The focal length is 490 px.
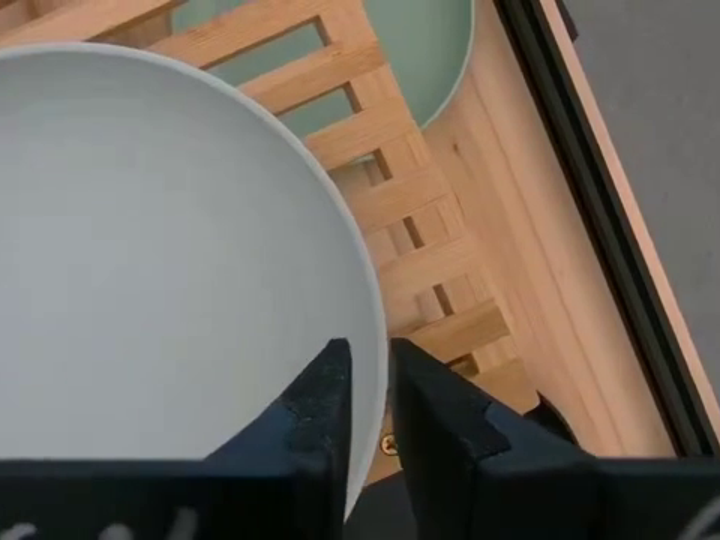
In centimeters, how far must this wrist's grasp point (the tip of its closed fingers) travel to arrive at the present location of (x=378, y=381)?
4.0

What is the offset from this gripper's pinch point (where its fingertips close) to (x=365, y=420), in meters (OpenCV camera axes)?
(-0.002, 0.026, 0.038)

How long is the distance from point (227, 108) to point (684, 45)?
1.473 meters

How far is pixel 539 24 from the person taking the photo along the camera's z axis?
346mm

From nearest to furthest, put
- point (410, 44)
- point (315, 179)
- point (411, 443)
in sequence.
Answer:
point (411, 443) < point (315, 179) < point (410, 44)

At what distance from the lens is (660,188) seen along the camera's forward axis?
1.244 metres

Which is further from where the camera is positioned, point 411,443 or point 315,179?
point 315,179

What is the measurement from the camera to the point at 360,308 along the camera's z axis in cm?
15.3

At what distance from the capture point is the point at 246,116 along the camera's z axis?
6.06 inches

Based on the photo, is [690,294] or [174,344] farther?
[690,294]

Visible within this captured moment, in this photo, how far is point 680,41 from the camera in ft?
4.116

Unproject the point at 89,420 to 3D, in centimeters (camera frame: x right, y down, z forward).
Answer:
(-10.2, 5.7, 17.6)

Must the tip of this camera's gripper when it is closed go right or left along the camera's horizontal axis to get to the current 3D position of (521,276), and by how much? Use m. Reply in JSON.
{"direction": "right", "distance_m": 0.109}

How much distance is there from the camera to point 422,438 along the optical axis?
8.2cm

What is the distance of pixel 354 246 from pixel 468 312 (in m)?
0.058

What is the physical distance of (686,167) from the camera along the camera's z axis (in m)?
1.250

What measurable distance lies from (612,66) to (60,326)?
139.3 cm

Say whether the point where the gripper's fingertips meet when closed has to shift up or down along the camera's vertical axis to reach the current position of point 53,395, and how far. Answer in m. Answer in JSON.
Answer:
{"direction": "down", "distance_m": 0.028}

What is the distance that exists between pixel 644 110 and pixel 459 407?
141.7 cm

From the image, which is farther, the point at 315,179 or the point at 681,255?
the point at 681,255

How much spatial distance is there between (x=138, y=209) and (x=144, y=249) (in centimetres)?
1.5

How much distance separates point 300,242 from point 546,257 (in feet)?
0.791

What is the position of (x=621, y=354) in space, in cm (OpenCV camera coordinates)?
(18.2, 5.9, 35.2)

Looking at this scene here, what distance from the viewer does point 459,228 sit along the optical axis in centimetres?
18.3

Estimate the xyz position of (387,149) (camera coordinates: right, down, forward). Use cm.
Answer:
(1.0, -4.4, 18.1)

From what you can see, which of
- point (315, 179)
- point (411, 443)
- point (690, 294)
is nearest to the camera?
point (411, 443)

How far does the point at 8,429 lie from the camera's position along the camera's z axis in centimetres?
17.3
